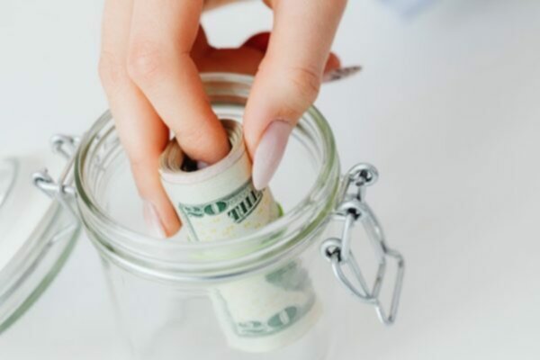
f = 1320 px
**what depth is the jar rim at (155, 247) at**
I'd say 35.7 centimetres.

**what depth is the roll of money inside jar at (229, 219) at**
I'd say 36.1 centimetres.

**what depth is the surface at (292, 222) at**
I'd say 35.7 centimetres.

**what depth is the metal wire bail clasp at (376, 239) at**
I'd say 39.3 centimetres.

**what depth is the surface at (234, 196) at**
I'd say 35.8 centimetres.

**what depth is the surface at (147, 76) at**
I'd say 36.0 centimetres.

